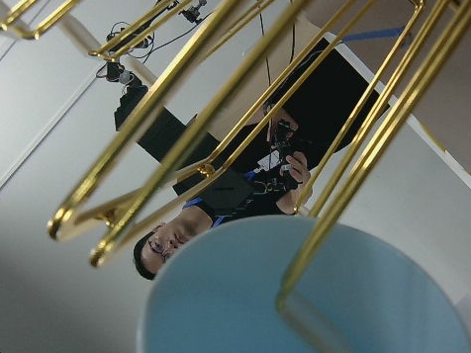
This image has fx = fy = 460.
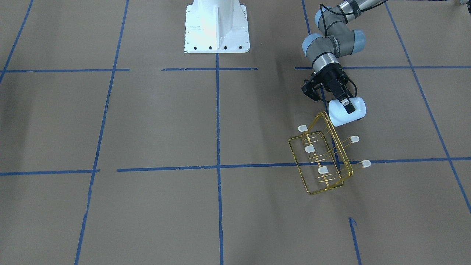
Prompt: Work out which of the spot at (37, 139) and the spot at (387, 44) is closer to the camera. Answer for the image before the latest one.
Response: spot at (387, 44)

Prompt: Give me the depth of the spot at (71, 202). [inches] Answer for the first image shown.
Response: 6.8

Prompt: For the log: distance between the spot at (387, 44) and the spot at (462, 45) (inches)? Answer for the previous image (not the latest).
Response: 5.4

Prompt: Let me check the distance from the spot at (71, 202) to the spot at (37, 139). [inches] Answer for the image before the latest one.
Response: 100.6

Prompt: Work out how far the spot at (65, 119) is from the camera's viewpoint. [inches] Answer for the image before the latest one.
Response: 98.1

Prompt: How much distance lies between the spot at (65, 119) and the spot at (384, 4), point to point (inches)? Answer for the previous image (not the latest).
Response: 93.5

